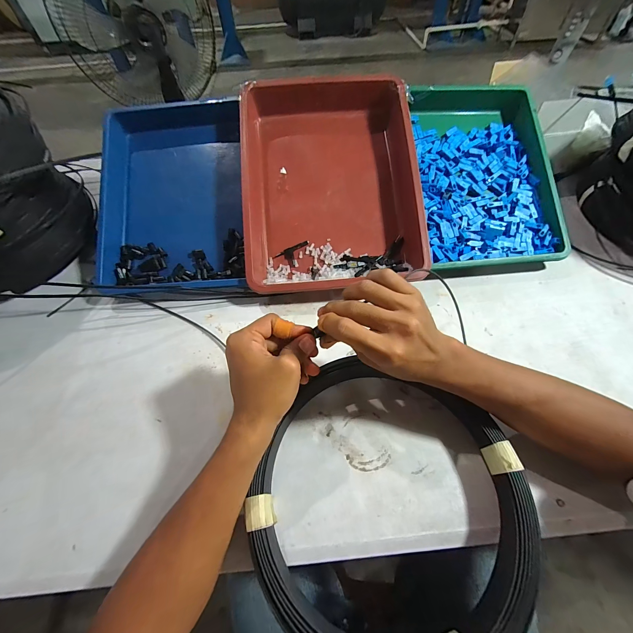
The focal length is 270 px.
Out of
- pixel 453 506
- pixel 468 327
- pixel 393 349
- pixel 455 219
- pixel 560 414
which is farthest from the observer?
pixel 455 219

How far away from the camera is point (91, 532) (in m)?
0.276

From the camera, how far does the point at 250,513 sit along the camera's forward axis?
245 mm

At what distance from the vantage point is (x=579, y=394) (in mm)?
257

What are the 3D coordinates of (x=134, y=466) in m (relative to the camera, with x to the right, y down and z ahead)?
(-0.203, 0.168, 0.306)

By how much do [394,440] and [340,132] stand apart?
499 millimetres

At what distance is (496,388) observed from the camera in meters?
0.259

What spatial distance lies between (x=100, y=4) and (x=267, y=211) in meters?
0.757

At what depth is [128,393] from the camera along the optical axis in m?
0.352

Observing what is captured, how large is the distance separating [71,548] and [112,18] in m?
1.090

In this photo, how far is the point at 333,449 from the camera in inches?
12.29

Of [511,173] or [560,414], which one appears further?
[511,173]

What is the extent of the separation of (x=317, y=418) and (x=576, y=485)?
28.1 cm

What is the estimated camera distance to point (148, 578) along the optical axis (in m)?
0.209

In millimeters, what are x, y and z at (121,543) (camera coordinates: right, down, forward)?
(-192, 224, 270)

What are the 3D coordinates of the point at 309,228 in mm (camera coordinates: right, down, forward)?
(-12, -146, 455)

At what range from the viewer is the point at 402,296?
0.774ft

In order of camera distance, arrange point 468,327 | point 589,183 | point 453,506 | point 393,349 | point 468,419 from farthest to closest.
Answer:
point 589,183
point 468,327
point 468,419
point 453,506
point 393,349

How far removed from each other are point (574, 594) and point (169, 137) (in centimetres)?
152.4

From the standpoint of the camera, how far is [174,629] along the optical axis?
0.213 meters

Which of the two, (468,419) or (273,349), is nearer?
(273,349)

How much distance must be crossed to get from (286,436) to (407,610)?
34.6cm

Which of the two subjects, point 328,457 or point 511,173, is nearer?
point 328,457
